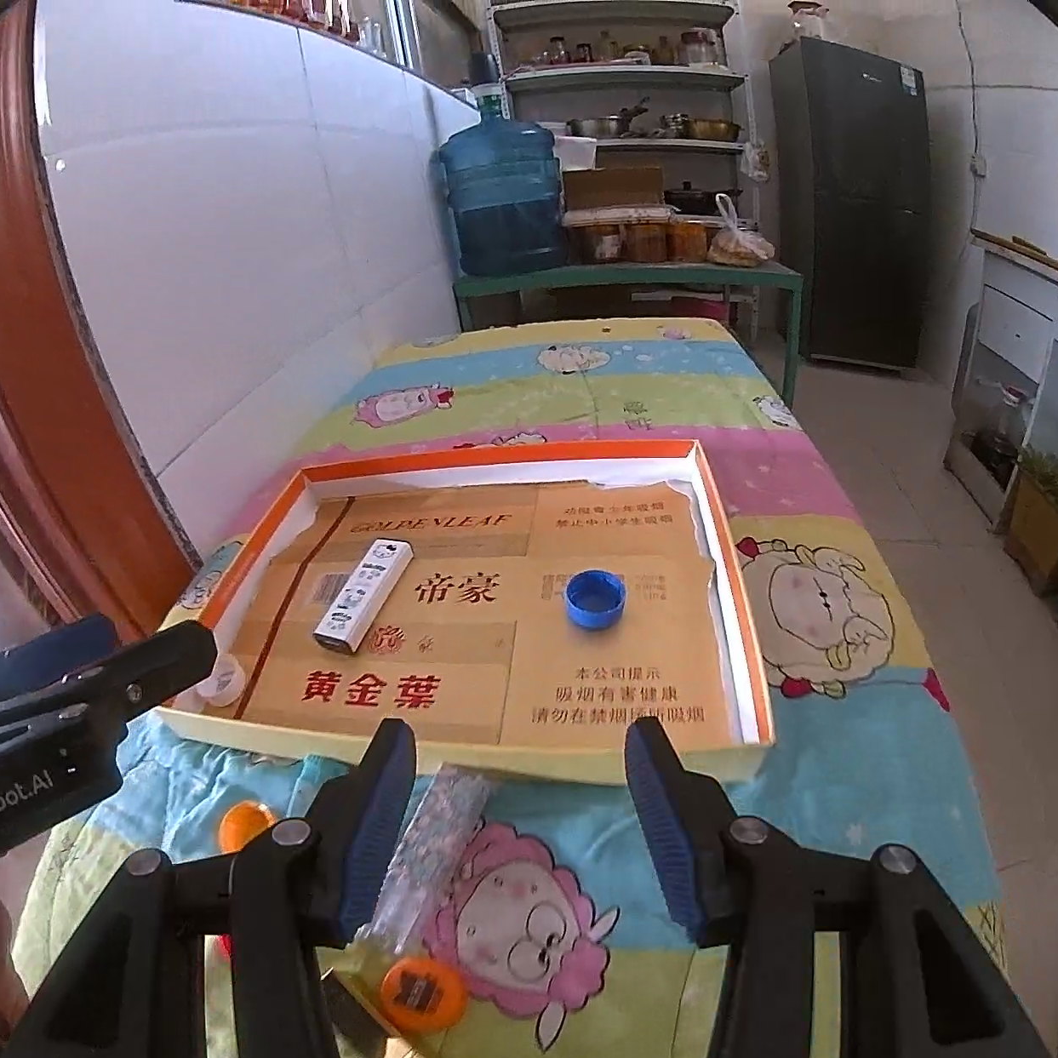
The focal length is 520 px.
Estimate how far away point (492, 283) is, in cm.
104.5
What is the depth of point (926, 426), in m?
1.395
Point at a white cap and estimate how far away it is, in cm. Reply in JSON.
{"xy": [224, 677], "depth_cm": 26.1}
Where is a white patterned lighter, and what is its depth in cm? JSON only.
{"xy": [365, 597], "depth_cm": 28.3}
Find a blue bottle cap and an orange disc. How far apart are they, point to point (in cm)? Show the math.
Blue bottle cap: pixel (593, 597), depth: about 27.4 cm
Orange disc: pixel (423, 992), depth: about 14.1 cm
Difference in the image plane: about 15.4 cm
Depth difference = 27.4 - 14.1 = 13.3 cm
Distance = sqrt(difference in the image plane^2 + depth difference^2) = sqrt(15.4^2 + 13.3^2) = 20.3 cm
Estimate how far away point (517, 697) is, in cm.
24.3
